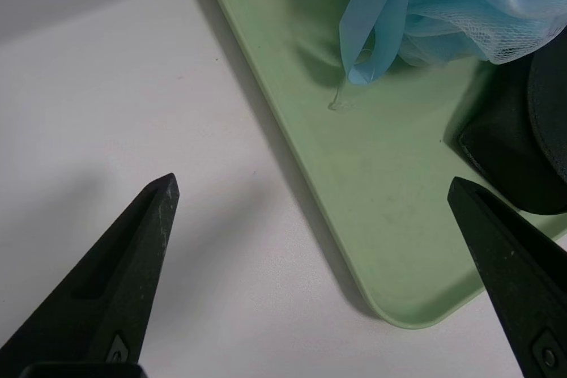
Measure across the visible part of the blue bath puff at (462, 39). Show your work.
Physical size ≈ 9.5 cm
Edges: (340, 39), (552, 39)
Size in the image = 552 - 340 = 212 px
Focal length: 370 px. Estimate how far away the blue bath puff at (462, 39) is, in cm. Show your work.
Depth = focal length · physical size / size in the image = 370 · 9.5 / 212 = 16.6 cm
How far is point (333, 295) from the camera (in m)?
0.200
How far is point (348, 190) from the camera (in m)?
0.202
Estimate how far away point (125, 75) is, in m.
0.179
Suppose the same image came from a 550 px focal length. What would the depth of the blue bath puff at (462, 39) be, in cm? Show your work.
Depth = focal length · physical size / size in the image = 550 · 9.5 / 212 = 24.6 cm
